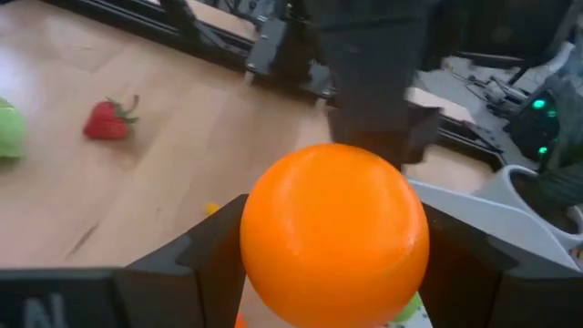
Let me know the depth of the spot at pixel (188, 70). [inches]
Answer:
15.1 inches.
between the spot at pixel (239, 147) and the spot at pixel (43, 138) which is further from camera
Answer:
The spot at pixel (239, 147).
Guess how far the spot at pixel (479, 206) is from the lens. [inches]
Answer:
10.0 inches.
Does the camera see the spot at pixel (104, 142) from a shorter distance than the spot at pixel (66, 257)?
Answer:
No.
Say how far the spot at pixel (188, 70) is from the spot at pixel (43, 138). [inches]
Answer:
7.3 inches.
